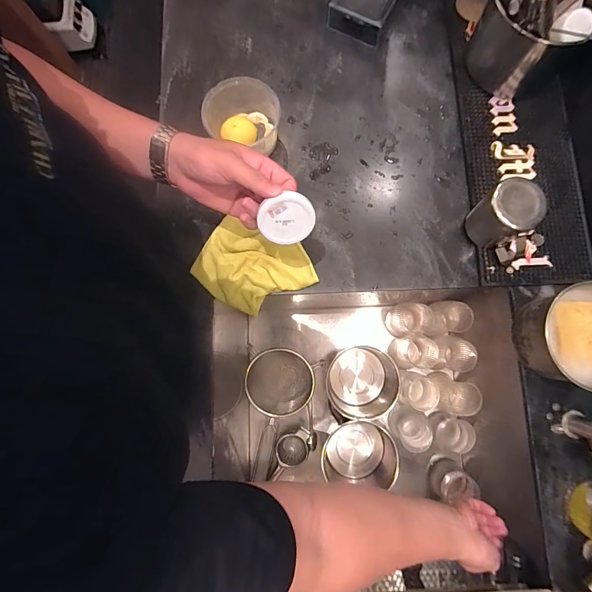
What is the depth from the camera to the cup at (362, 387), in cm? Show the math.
Edge pixels: (325, 383), (399, 383)
Physical span across the view ≈ 16.9 cm
Apparent span = 399 - 325 = 74 px
Focal length ≈ 330 px
Distance = focal length · physical span / apparent span = 330 · 16.9 / 74 = 75.4 cm
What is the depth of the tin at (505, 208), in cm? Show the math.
Edge pixels: (463, 227), (546, 197)
Physical span across the view ≈ 13.0 cm
Apparent span = √((546 - 463)² + (227 - 197)²) = 88 px
Distance = focal length · physical span / apparent span = 330 · 13.0 / 88 = 48.8 cm
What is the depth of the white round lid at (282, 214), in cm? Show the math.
Edge pixels: (256, 218), (315, 218)
Physical span across the view ≈ 6.7 cm
Apparent span = 315 - 256 = 59 px
Distance = focal length · physical span / apparent span = 330 · 6.7 / 59 = 37.5 cm
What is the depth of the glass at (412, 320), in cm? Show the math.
Edge pixels: (384, 323), (434, 315)
Physical span across the view ≈ 12.1 cm
Apparent span = √((434 - 384)² + (323 - 315)²) = 51 px
Distance = focal length · physical span / apparent span = 330 · 12.1 / 51 = 78.3 cm
